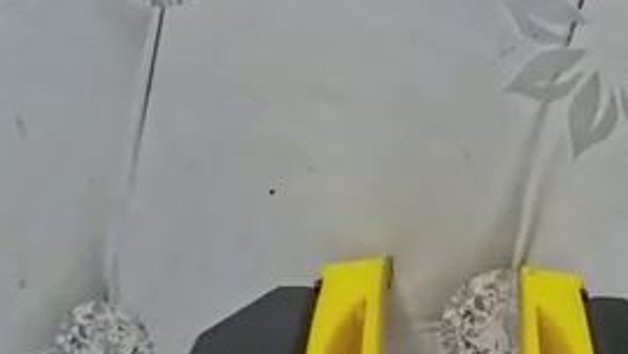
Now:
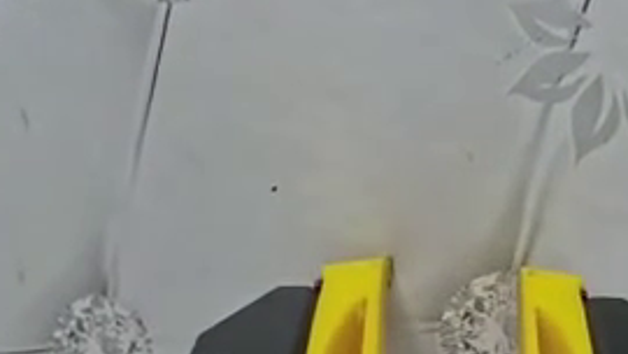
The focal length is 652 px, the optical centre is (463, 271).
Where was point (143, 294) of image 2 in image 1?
[143, 298]
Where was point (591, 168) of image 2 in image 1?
[589, 165]
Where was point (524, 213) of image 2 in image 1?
[522, 211]
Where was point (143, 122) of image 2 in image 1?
[139, 127]
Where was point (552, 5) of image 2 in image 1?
[547, 2]
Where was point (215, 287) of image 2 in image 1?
[215, 290]
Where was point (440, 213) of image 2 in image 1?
[438, 212]
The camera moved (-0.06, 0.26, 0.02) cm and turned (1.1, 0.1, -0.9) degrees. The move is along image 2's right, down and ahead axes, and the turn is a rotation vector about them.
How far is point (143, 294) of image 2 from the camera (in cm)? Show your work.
In image 1: (143, 298)
Lens distortion: too large to triangulate
Estimated depth ≈ 15.4 cm
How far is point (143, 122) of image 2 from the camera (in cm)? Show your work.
In image 1: (139, 127)
Lens distortion: too large to triangulate
Estimated depth ≈ 14.8 cm
